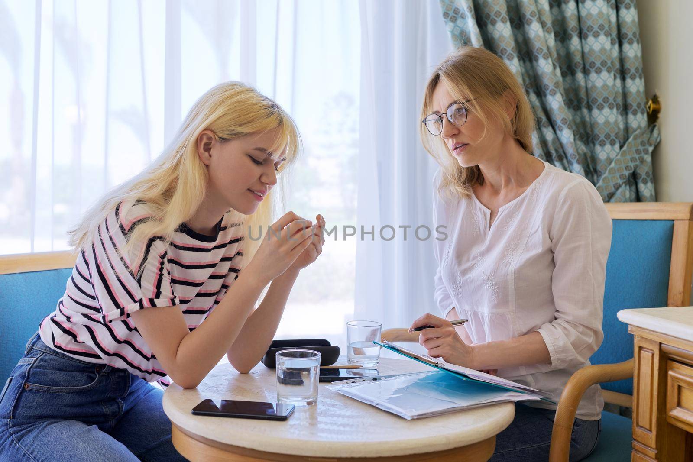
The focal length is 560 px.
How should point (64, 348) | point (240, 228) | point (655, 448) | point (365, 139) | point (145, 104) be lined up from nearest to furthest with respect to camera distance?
point (655, 448) → point (64, 348) → point (240, 228) → point (145, 104) → point (365, 139)

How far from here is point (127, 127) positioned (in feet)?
6.44

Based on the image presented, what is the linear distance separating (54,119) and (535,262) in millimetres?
1584

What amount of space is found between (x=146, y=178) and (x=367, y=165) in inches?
47.2

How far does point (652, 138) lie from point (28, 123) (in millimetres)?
2344

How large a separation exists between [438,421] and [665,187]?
70.5 inches

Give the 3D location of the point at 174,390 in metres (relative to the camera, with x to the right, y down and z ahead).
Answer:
(-0.36, 0.33, 1.17)

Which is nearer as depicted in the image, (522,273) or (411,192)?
(522,273)

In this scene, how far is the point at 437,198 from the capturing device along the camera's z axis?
5.99 ft

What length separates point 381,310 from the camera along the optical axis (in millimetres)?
2418

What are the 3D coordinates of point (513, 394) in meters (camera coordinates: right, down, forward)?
(0.34, 0.33, 1.13)

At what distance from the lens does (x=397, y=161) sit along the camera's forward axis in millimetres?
2439

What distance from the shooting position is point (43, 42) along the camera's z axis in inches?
71.9

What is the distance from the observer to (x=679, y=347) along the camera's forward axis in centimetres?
101

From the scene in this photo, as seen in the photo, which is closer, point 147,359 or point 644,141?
point 147,359

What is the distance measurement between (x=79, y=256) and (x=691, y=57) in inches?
85.2

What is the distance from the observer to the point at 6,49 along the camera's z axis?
177 cm

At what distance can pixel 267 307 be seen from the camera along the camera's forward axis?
4.66 ft

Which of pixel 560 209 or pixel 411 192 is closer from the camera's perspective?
pixel 560 209

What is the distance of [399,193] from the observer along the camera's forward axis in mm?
2447

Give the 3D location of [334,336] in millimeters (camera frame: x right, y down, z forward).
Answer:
(-51, 448, 2363)

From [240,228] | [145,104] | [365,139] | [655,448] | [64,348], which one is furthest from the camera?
[365,139]

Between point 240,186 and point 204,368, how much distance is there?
43 centimetres
